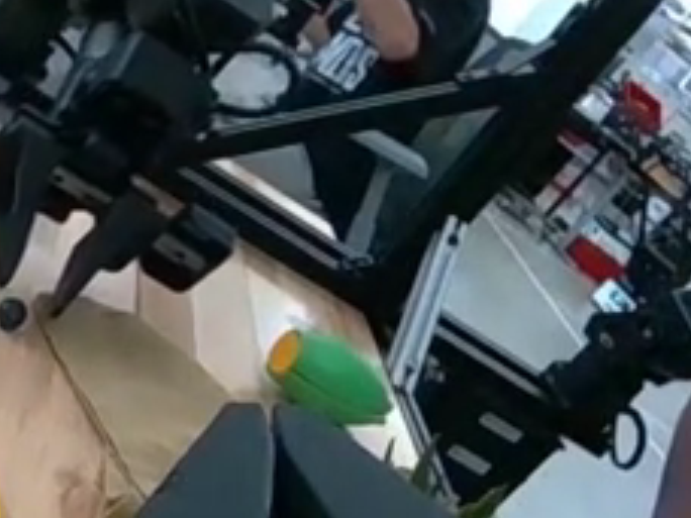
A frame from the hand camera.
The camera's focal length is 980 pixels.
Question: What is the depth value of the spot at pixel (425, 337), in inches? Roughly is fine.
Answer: ~31 inches.

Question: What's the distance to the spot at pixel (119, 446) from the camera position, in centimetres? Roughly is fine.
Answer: ~44 centimetres.

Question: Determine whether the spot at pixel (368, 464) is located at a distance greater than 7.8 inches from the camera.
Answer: Nope.

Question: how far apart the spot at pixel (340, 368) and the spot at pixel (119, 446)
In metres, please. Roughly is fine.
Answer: ~0.19 metres.

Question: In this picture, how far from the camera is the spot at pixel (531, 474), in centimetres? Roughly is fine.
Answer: ~94 centimetres.

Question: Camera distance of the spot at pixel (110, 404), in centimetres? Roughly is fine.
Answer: ~47 centimetres.

